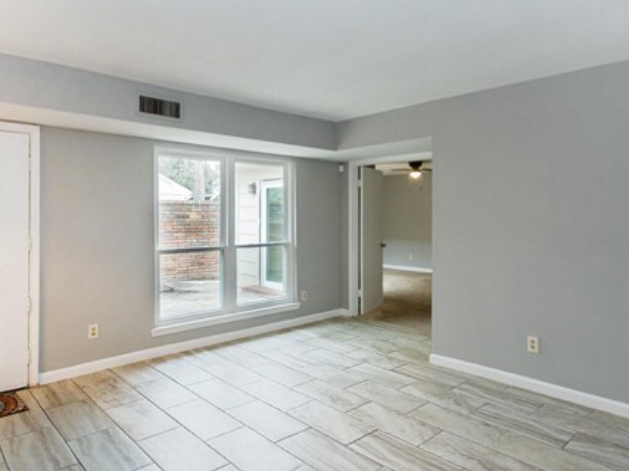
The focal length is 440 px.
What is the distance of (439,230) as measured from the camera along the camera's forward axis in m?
4.29

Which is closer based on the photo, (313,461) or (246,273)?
(313,461)

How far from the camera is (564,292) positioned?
3.51m

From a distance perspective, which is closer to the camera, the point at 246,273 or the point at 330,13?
the point at 330,13

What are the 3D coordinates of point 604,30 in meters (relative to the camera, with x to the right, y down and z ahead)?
(1.81, -1.28, 2.62)

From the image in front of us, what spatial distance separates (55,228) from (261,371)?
7.36 ft

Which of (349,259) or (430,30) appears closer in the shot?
(430,30)

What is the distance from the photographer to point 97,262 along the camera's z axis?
166 inches

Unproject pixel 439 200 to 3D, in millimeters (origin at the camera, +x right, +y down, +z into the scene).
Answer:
(1239, -346, 4277)

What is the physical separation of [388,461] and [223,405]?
1.38m

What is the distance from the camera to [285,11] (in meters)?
2.41

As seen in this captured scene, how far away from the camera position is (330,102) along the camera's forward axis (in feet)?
14.3

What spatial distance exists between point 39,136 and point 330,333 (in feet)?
12.1

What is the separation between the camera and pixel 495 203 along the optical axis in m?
3.89

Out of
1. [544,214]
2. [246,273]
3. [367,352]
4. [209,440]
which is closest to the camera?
[209,440]

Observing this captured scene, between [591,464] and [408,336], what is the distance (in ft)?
9.11

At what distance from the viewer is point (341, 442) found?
2.91 metres

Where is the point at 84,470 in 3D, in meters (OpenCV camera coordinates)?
(-1.32, 1.35, 2.65)

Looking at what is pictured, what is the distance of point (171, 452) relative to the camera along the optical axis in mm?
2818

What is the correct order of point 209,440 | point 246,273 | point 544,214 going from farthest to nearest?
1. point 246,273
2. point 544,214
3. point 209,440

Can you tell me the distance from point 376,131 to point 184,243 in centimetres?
247

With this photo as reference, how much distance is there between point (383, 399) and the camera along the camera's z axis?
3.55 meters

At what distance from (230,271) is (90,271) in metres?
1.53
